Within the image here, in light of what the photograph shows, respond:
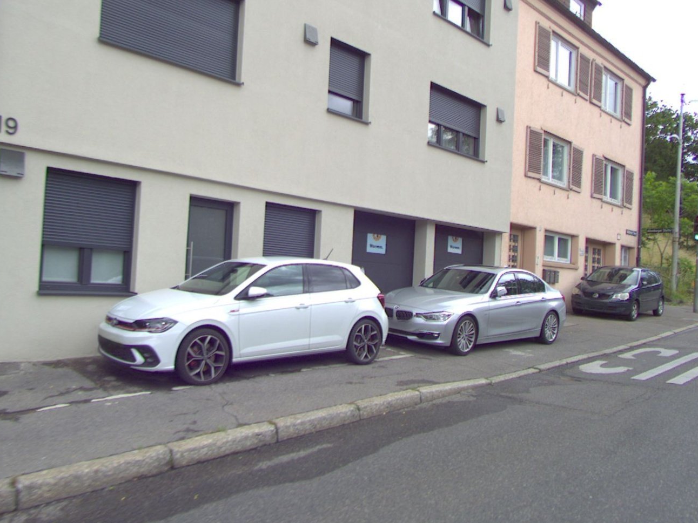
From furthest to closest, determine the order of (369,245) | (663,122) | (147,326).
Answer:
(663,122) → (369,245) → (147,326)

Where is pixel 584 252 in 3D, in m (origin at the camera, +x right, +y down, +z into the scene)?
(7.39, -0.29, 17.93)

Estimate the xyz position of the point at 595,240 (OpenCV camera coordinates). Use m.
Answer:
(8.23, -0.67, 19.16)

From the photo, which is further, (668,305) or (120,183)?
(668,305)

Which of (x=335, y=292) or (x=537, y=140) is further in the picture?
(x=537, y=140)

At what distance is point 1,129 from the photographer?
6097 mm

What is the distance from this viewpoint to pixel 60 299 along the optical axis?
672cm

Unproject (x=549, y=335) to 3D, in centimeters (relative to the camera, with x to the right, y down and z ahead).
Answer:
(377, 137, 1073)

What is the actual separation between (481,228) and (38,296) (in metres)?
10.5

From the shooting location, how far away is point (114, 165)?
7165mm

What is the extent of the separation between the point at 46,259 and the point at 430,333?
5802mm

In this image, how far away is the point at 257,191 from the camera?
29.0ft

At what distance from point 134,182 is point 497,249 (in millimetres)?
9903

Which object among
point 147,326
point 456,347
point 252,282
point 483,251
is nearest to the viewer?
point 147,326

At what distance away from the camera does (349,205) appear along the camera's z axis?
10372mm

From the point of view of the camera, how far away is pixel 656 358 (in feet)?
32.5

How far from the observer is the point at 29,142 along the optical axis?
20.7 feet

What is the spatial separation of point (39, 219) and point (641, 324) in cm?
1443

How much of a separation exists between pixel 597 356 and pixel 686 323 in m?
7.74

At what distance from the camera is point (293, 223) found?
31.5 ft

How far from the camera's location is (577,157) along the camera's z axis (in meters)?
17.3

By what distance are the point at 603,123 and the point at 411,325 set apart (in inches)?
528

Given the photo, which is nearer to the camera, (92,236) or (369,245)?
(92,236)
